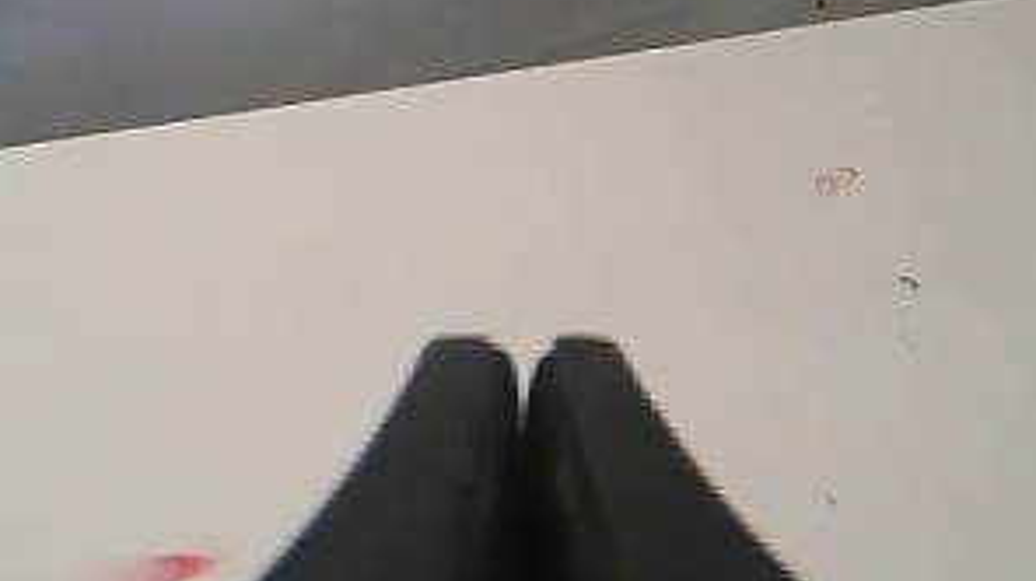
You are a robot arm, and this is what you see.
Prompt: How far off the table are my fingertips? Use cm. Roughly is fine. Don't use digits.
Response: twenty-one centimetres

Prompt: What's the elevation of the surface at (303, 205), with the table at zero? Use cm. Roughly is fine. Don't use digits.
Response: zero centimetres

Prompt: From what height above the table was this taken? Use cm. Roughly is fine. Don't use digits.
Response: twenty-nine centimetres

